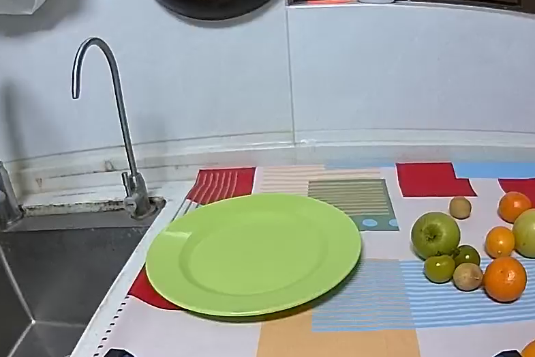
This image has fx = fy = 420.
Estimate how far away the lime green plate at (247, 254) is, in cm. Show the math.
True size ≈ 21.8 cm
Edges: (147, 271), (359, 238)
Size in the image = √((359 - 147)² + (271 - 238)²) = 215 px
Distance = focal length · true size / size in the image = 420 · 21.8 / 215 = 42.6 cm
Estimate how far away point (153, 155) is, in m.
0.625
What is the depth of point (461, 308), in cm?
35.6
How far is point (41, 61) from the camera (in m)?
0.545
